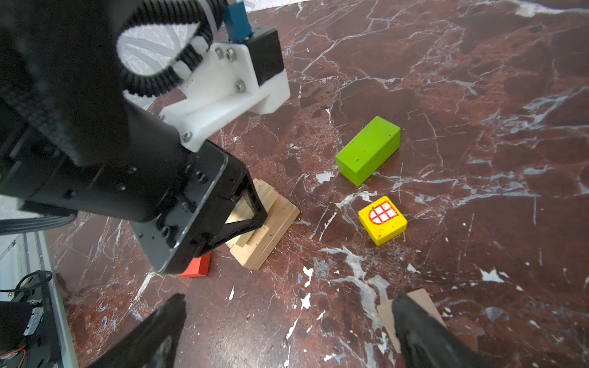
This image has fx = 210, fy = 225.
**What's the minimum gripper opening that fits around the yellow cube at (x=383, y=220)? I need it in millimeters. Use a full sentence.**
The real width of the yellow cube at (x=383, y=220) is roughly 31 mm.

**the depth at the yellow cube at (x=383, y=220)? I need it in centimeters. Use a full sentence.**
The depth of the yellow cube at (x=383, y=220) is 18 cm.

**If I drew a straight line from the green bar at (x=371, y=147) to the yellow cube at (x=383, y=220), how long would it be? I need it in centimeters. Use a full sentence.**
A string stretched from the green bar at (x=371, y=147) to the yellow cube at (x=383, y=220) would measure 7 cm.

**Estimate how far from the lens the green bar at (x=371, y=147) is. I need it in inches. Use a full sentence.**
From where the picture was taken, the green bar at (x=371, y=147) is about 8 in away.

